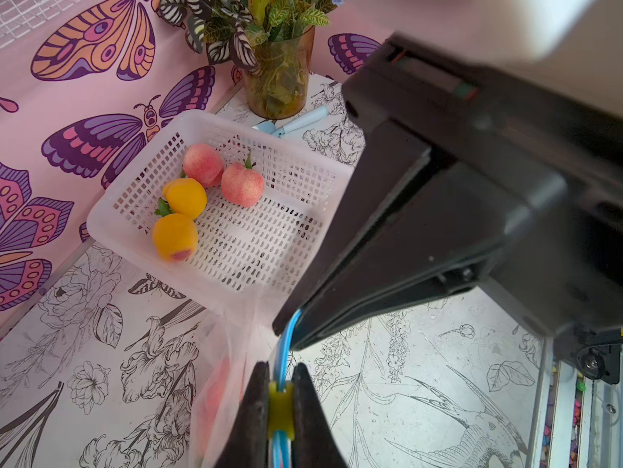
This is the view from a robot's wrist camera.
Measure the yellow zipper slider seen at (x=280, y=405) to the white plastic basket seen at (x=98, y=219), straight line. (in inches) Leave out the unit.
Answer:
16.0
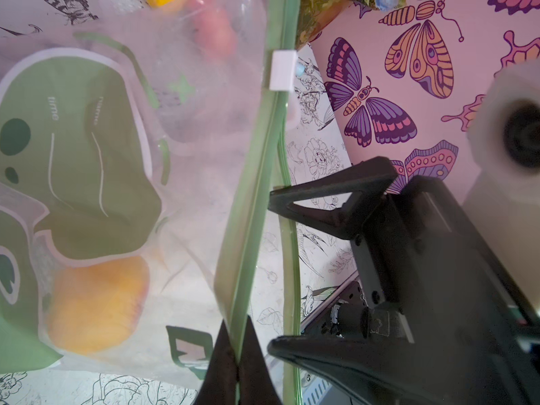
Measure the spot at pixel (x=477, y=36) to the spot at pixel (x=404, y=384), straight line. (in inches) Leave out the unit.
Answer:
24.8
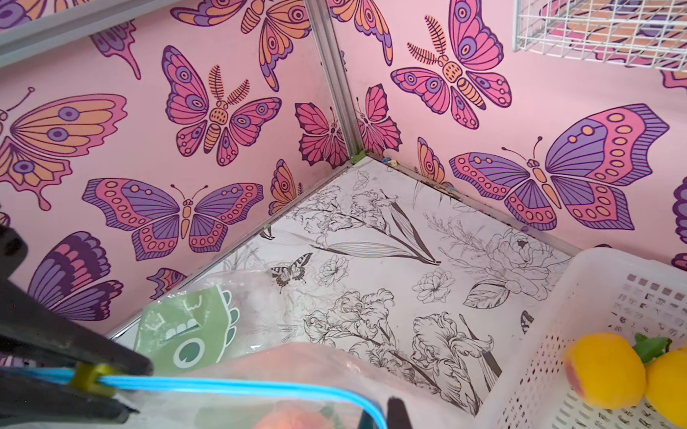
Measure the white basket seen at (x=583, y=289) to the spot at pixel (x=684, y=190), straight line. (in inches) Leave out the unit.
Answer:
6.1
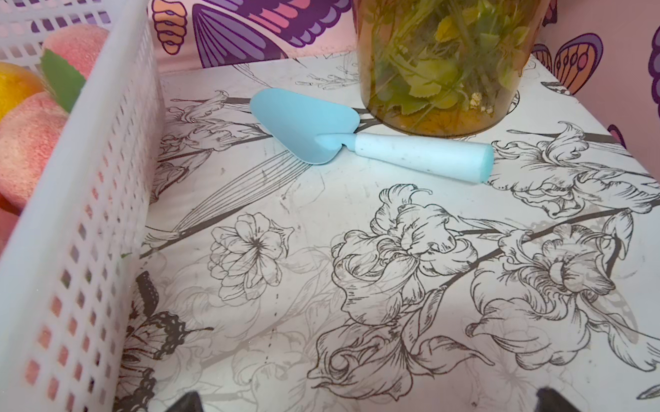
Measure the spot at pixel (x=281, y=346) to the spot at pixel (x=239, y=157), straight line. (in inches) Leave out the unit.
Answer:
6.2
